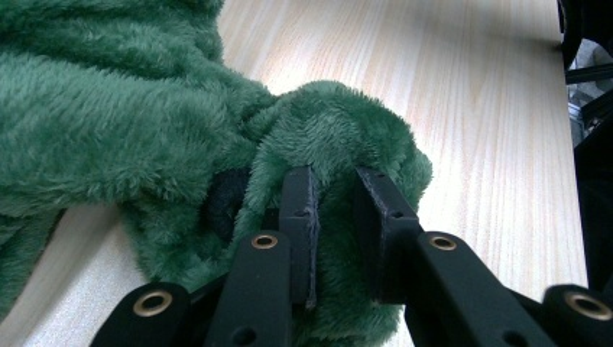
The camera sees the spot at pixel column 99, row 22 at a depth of 9.0 centimetres.
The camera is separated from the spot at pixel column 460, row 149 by 16.9 centimetres.
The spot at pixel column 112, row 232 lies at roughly 11.4 centimetres from the camera.
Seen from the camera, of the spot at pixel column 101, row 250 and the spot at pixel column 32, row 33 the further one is the spot at pixel column 101, row 250.
